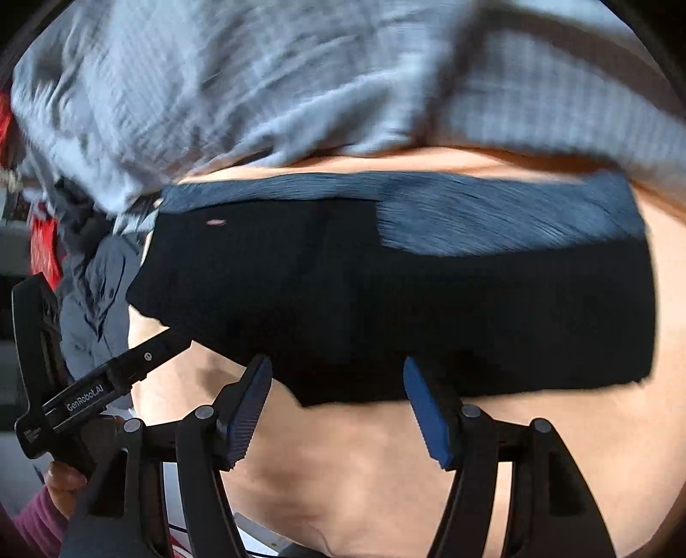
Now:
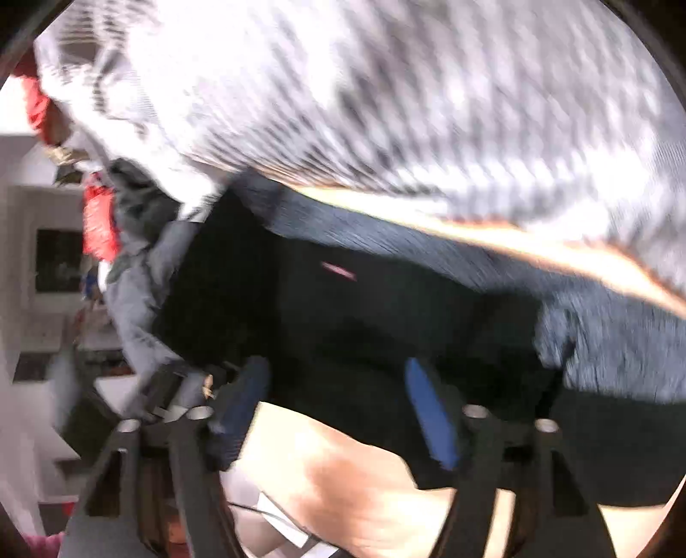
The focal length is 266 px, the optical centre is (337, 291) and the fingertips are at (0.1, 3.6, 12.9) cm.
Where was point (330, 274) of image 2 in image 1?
[211, 229]
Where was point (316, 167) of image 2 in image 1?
[199, 145]
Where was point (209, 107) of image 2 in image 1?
[130, 112]
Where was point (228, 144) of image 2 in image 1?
[141, 142]
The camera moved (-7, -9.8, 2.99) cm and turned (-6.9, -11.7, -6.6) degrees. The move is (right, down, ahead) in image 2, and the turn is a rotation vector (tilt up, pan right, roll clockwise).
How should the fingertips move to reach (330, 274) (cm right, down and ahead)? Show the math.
Same point in image 1: (211, 229)
Lens distortion: too large to triangulate
Estimated depth ≈ 25.0 cm
Right of the camera = (x − centre x) × depth / focal length = (330 − 337) × 25.0 / 266 = -0.7 cm
Down from the camera = (y − centre y) × depth / focal length = (274 − 291) × 25.0 / 266 = -1.6 cm
Offset = (right, down, depth) − fingertips = (-0.7, -1.6, 25.0) − (0.1, 3.6, 12.9) = (-0.8, -5.2, 12.1) cm
Between the fingers? no
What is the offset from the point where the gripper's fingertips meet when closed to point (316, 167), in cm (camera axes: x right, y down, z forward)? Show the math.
Same point in image 1: (199, 145)
Lens distortion: too large to triangulate
Estimated depth ≈ 21.0 cm
Right of the camera ≈ -1.8 cm
Down from the camera ≈ -10.7 cm
Offset = (right, down, depth) − fingertips = (-1.8, -10.7, 21.0) − (0.1, 3.6, 12.9) = (-1.9, -14.3, 8.1) cm
Between the fingers? no
